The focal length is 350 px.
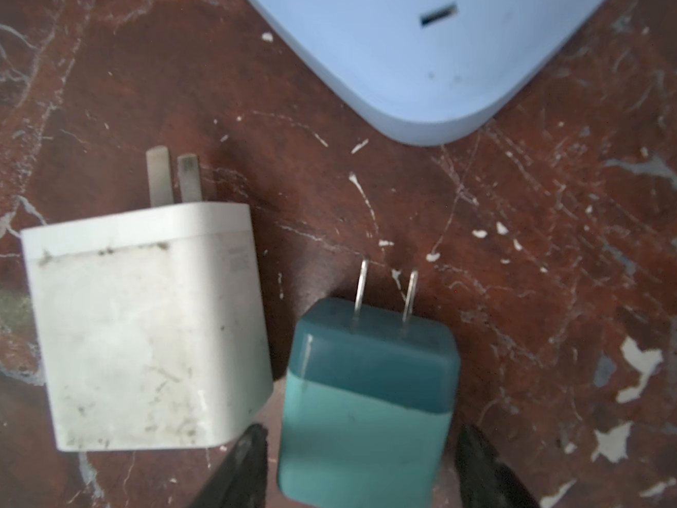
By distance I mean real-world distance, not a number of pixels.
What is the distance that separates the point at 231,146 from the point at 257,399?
7.2 centimetres

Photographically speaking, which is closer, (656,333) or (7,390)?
(656,333)

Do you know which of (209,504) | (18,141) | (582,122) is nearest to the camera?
(209,504)

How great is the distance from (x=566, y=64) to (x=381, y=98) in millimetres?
58

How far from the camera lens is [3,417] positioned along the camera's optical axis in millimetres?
144

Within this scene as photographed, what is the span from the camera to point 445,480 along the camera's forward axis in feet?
0.357

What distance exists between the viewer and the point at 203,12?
4.34 inches

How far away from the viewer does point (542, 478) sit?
4.03 inches

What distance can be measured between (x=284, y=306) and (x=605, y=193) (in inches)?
3.88

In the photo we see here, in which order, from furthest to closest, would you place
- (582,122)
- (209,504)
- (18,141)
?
(18,141) > (582,122) > (209,504)

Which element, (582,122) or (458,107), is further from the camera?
(582,122)

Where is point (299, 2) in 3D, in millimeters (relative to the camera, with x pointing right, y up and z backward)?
(-8, 51, -74)

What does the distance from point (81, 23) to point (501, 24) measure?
5.26 inches

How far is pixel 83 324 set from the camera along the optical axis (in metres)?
0.092

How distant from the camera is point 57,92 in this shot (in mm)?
124

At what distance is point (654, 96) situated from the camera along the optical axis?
0.086 m

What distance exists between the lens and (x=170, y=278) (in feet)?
0.281

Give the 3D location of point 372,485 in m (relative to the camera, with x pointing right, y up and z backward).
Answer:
(0.009, -0.052, -0.086)

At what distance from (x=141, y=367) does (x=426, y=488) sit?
0.245ft

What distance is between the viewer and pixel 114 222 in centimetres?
8.7

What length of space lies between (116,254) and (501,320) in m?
0.104

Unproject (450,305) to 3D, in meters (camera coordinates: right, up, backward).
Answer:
(0.034, -0.014, -0.103)
